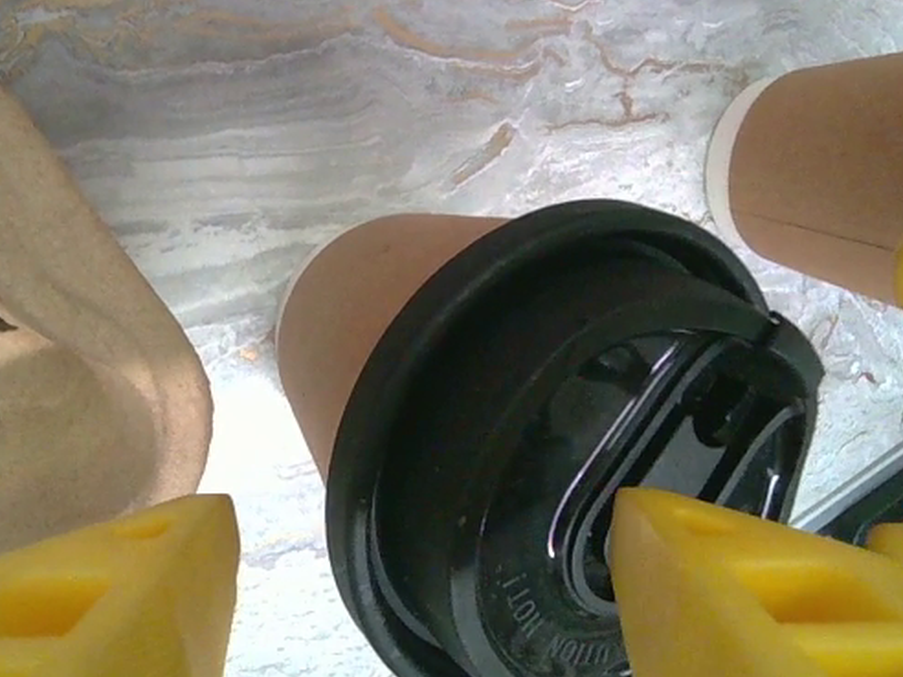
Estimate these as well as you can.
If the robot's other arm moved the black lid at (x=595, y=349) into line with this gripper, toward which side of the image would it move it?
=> left
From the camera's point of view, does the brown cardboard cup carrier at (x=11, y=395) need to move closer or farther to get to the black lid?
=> closer
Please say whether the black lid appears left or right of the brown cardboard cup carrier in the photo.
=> right
